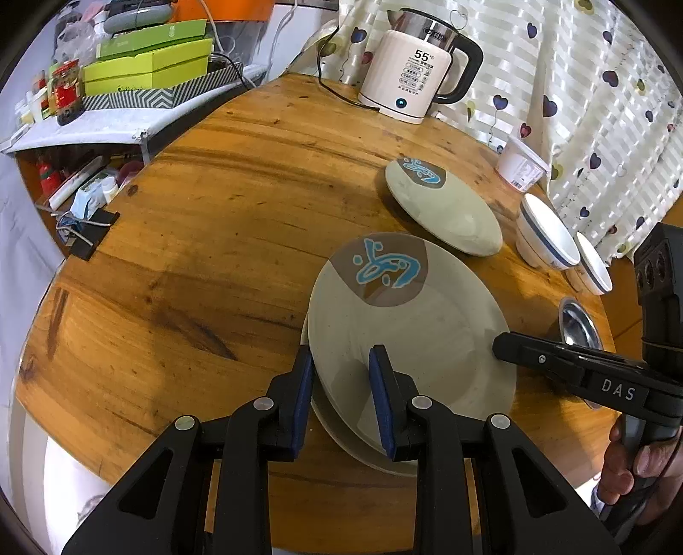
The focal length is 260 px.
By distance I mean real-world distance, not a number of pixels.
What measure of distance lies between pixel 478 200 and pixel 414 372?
0.813ft

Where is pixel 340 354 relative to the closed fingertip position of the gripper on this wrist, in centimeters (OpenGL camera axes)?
(0.0, 0.3, 1.0)

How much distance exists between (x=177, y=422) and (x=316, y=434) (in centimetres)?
8.0

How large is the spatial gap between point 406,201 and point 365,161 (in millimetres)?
91

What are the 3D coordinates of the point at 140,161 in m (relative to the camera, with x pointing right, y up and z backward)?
(-0.506, 0.317, -0.466)

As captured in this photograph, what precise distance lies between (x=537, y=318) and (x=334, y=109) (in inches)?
16.51

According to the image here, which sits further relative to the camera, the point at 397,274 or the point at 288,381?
the point at 397,274

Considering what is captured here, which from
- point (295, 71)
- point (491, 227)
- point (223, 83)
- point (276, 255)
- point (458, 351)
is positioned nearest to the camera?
point (458, 351)

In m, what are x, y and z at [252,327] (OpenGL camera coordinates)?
(-0.051, -0.024, -0.147)

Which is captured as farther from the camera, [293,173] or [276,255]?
[293,173]

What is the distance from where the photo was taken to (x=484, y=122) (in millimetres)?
548

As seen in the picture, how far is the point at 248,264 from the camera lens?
0.169m

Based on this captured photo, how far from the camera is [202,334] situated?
136mm

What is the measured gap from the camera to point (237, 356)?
0.136 m

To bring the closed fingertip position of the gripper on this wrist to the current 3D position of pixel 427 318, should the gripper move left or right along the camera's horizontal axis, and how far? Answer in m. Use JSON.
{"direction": "right", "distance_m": 0.058}

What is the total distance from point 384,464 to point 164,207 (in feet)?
0.763

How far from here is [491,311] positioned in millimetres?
173

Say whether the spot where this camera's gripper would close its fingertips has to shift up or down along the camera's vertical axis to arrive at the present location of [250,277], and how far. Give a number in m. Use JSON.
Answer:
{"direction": "up", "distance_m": 0.040}

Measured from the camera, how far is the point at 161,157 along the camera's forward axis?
0.668 ft

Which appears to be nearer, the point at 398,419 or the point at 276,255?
the point at 398,419

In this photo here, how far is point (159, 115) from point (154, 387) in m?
0.377

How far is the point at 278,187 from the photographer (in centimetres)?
21.7

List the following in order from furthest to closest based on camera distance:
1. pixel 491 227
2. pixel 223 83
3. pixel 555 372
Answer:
1. pixel 223 83
2. pixel 491 227
3. pixel 555 372

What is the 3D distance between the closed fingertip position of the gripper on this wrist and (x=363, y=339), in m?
0.016

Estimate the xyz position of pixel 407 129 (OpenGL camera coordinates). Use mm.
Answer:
(122, 280, -399)

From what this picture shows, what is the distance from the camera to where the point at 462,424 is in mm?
71

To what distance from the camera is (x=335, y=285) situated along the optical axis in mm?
139
